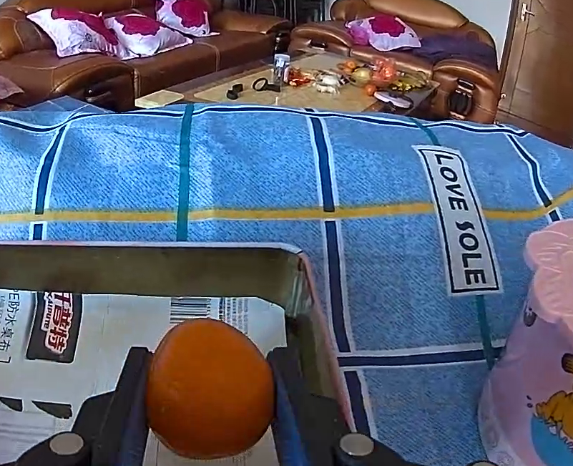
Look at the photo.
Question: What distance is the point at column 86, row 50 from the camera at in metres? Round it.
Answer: around 1.8 m

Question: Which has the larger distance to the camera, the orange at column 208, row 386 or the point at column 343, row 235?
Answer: the point at column 343, row 235

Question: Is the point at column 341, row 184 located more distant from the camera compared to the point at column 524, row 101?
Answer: no

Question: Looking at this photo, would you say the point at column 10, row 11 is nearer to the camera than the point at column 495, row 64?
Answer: yes

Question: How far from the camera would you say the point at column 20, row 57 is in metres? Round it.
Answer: around 1.7 m

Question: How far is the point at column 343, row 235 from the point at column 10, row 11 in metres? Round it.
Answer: around 2.5 m

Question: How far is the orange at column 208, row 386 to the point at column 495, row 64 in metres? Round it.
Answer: around 3.4 m

